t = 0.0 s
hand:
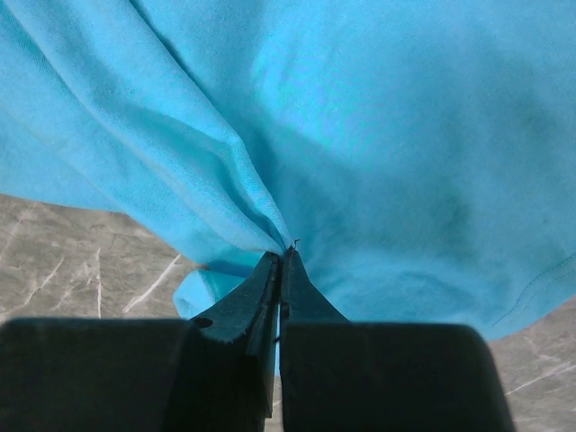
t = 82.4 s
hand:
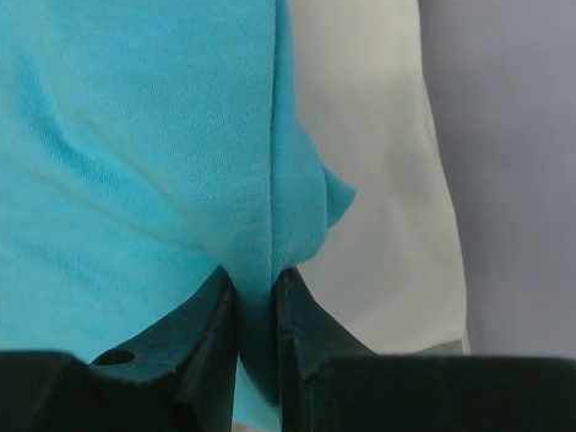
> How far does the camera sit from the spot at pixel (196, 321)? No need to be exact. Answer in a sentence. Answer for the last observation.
From the lens, the spot at pixel (196, 321) is about 9 centimeters away.
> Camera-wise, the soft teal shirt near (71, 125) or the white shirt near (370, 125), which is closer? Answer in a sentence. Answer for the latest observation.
In the comparison between the soft teal shirt near (71, 125) and the white shirt near (370, 125), the closer to the camera is the soft teal shirt.
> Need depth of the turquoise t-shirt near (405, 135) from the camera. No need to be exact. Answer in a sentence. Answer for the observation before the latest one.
The scene depth at the turquoise t-shirt near (405, 135) is 16 centimeters.
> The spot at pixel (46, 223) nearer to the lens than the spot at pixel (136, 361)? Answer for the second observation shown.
No.
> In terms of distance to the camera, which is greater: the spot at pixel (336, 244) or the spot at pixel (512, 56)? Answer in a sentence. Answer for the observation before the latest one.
Out of the spot at pixel (336, 244) and the spot at pixel (512, 56), the one further from the camera is the spot at pixel (336, 244).
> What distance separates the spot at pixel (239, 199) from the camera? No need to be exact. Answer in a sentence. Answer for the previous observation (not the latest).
In camera coordinates, the spot at pixel (239, 199) has a depth of 16 centimeters.
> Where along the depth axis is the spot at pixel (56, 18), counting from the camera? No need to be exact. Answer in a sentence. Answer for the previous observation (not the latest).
The spot at pixel (56, 18) is at a depth of 14 centimeters.
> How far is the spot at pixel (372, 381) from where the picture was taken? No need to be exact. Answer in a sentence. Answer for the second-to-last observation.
The range from the camera to the spot at pixel (372, 381) is 3 centimeters.
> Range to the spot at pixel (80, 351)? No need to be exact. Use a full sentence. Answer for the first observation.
The camera's distance to the spot at pixel (80, 351) comes out to 3 centimeters.
